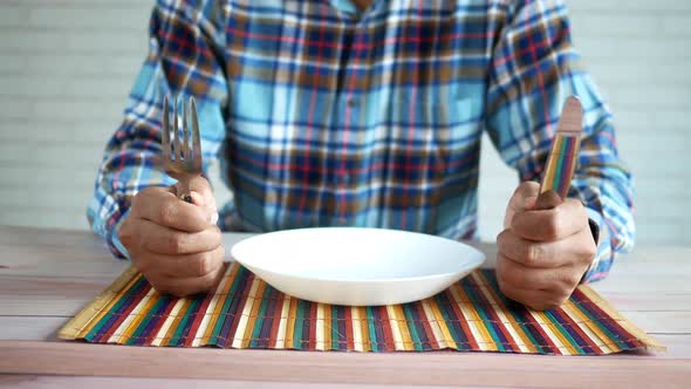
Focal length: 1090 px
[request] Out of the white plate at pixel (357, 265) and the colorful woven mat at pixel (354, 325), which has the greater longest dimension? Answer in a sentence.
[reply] Of the two objects, the white plate at pixel (357, 265) and the colorful woven mat at pixel (354, 325), the larger is the colorful woven mat.
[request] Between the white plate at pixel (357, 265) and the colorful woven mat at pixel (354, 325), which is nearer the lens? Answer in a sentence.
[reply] When the colorful woven mat at pixel (354, 325) and the white plate at pixel (357, 265) are compared by distance to the camera, the closer is the colorful woven mat.
